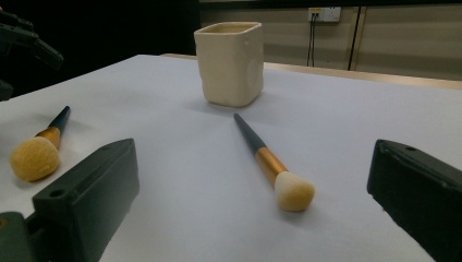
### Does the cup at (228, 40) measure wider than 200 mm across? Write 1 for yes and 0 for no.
0

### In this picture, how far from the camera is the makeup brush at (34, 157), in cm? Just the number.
25

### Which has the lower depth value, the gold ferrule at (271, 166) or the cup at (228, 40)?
gold ferrule

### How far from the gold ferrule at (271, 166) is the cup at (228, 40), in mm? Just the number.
174

